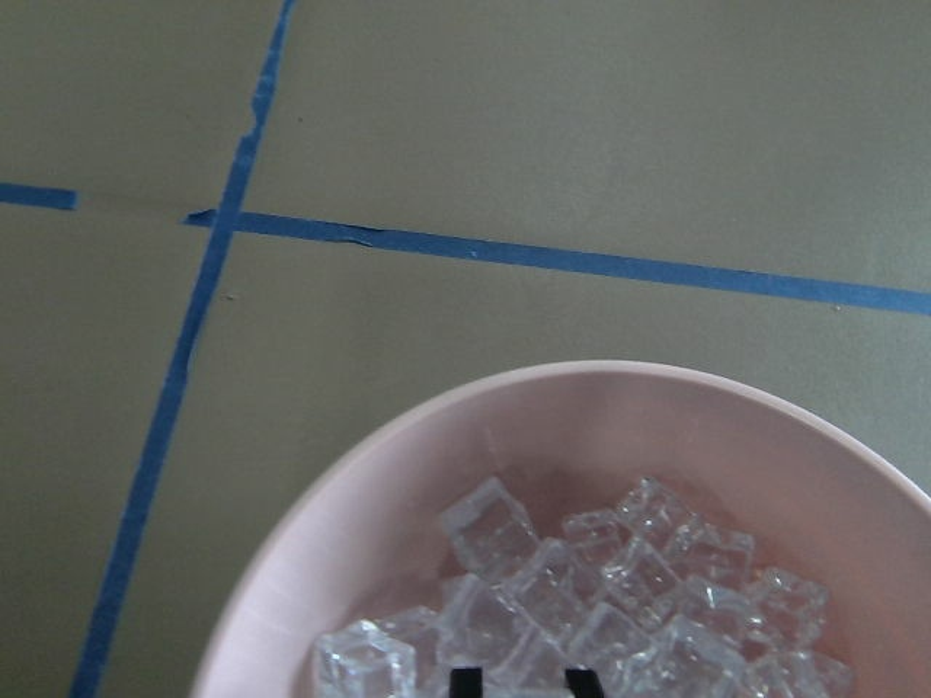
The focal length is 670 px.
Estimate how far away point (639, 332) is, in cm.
28.4
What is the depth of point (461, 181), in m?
0.310
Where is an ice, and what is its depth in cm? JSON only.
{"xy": [489, 530], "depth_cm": 21.8}
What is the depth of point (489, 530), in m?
0.218
